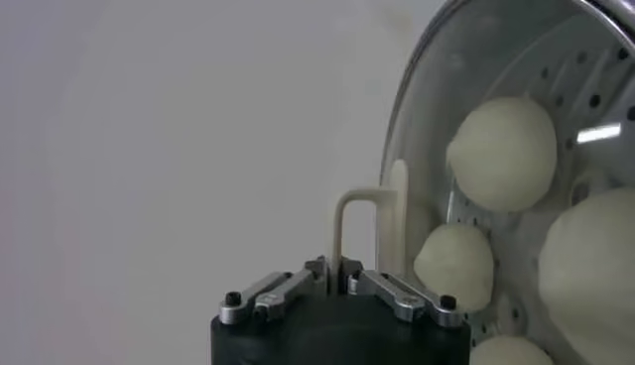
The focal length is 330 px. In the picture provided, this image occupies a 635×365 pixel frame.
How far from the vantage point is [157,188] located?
0.53 metres

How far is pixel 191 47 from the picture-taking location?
53.5 centimetres

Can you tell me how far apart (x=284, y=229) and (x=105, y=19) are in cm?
45.5

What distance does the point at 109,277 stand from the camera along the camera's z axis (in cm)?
51.8

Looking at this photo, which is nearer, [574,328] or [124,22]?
[574,328]

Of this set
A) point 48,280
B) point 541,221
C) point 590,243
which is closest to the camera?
point 590,243

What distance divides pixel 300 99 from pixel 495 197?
0.38 meters

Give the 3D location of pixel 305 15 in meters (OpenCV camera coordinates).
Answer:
(-0.023, -0.279, 0.538)

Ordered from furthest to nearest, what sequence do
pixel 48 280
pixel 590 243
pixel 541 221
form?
1. pixel 48 280
2. pixel 541 221
3. pixel 590 243

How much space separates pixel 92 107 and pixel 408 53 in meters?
0.52

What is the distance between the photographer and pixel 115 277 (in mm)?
518

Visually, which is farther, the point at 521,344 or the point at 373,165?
the point at 373,165

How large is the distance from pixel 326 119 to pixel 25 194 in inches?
19.60

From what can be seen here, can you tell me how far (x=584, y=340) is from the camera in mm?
139

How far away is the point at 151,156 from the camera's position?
20.72 inches

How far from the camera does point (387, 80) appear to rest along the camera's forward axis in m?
0.53

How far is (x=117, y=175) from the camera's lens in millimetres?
524

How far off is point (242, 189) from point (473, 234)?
0.37m

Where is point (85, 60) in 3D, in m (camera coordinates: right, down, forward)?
(-0.382, -0.201, 0.529)

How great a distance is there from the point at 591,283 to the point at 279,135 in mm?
465

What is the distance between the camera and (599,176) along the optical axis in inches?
6.99

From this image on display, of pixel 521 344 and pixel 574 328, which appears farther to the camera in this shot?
pixel 521 344

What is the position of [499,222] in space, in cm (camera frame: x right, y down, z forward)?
(14.3, 3.1, 25.6)
